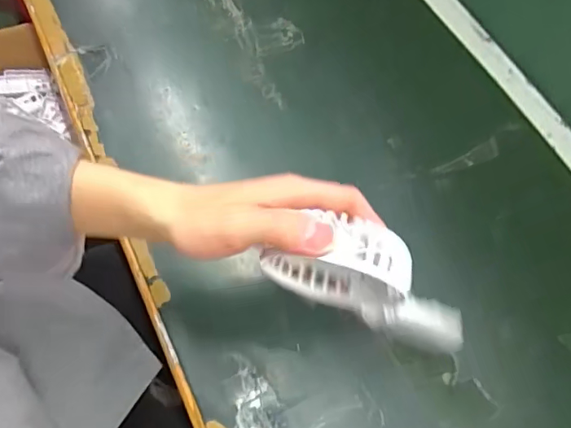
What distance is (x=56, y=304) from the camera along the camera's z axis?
0.536 meters

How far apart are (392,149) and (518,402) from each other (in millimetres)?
244

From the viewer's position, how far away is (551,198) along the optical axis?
1.543 feet

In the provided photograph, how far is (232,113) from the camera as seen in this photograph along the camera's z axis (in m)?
0.604

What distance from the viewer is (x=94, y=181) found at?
1.013 feet

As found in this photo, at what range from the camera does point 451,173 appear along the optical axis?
0.481 metres

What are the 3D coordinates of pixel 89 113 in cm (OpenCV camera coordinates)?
(-20.2, -10.3, 49.4)

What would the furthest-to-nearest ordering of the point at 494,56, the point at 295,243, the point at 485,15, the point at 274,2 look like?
the point at 485,15
the point at 274,2
the point at 494,56
the point at 295,243

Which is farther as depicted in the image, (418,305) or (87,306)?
(87,306)

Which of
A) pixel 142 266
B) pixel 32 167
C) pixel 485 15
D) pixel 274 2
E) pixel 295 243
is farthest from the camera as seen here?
pixel 485 15

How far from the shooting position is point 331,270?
1.116 ft

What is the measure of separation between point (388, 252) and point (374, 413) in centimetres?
17.4

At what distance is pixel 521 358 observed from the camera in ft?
1.369

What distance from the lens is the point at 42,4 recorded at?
0.544m

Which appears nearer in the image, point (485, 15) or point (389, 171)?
point (389, 171)

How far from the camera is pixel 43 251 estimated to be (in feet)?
1.087

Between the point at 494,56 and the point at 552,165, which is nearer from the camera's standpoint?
the point at 552,165

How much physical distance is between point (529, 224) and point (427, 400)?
18.4cm

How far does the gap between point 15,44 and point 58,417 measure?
61.1 centimetres

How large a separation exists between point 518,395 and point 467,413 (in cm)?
4.6

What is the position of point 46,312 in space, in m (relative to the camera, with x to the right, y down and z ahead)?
(-0.269, 0.110, 0.535)

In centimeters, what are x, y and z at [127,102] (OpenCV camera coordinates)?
(-16.8, -11.7, 51.1)
